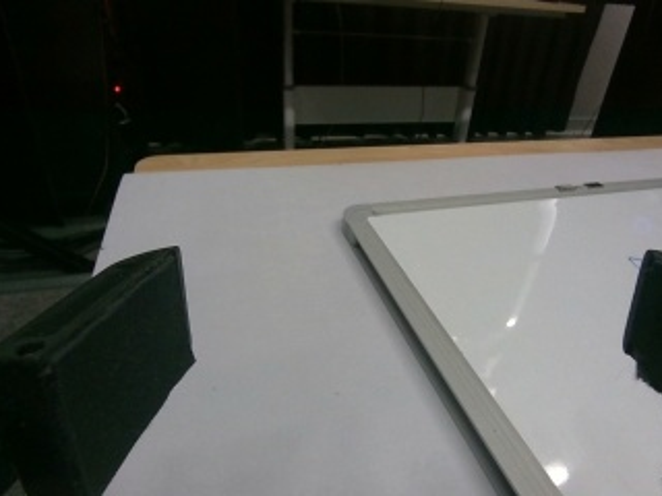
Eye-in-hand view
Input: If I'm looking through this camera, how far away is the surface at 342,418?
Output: 200mm
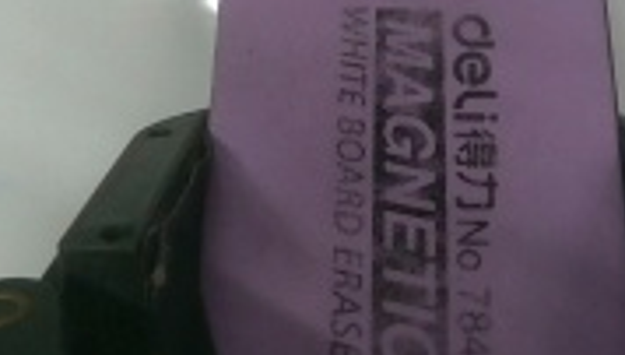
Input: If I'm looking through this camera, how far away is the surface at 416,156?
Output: 80mm
